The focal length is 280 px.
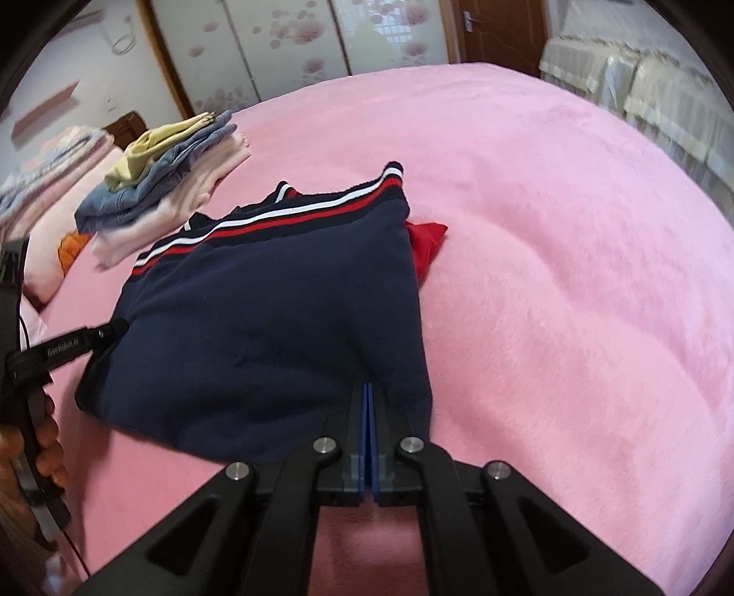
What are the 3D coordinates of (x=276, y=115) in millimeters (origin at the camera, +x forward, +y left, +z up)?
(645, 269, 591)

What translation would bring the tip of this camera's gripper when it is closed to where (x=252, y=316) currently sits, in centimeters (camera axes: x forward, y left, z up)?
(0.7, 6.0, 3.6)

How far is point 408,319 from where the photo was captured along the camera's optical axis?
0.122 meters

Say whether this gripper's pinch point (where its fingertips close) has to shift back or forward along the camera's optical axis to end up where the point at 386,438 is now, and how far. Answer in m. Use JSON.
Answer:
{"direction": "back", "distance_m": 0.048}

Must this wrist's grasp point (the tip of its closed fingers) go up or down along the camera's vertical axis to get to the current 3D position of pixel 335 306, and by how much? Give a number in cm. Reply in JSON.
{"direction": "up", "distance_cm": 4.1}

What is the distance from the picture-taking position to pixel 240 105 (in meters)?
1.573

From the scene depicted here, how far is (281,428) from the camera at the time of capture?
11.7cm

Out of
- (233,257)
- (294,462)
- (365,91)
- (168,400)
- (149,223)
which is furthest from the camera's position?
(365,91)

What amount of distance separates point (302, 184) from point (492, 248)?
0.209m

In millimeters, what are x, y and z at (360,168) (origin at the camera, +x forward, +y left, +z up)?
(266, 8, 153)

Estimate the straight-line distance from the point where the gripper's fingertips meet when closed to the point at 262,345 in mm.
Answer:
57

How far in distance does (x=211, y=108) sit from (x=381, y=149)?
234.1 centimetres

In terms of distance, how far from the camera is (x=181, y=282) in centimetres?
17.6

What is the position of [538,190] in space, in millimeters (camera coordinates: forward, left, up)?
(189, -144, 106)

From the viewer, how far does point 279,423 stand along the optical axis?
119 millimetres

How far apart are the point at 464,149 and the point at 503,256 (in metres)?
0.172

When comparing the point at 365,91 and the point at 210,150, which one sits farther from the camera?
the point at 365,91

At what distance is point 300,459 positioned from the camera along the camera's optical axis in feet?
0.233

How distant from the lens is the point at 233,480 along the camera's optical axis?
0.198 ft

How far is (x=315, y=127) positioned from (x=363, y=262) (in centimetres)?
43.5

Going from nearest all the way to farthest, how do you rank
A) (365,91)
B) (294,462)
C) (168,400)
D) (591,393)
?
(294,462) → (591,393) → (168,400) → (365,91)

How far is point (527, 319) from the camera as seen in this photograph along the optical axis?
128 mm

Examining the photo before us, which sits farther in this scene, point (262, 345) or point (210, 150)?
point (210, 150)

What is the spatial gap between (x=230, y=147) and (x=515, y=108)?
19.84 inches

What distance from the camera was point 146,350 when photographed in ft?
0.481

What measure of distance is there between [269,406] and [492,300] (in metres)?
0.124

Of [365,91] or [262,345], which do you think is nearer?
[262,345]
